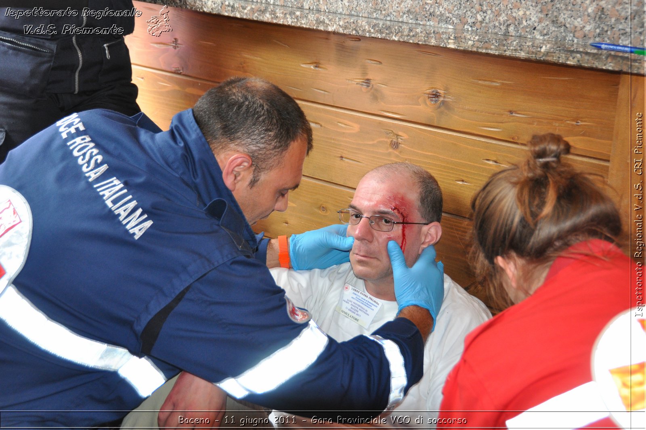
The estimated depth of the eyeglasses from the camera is 134 cm.
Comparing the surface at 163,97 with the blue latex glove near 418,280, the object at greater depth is the surface at 163,97.
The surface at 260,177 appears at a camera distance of 117 cm.
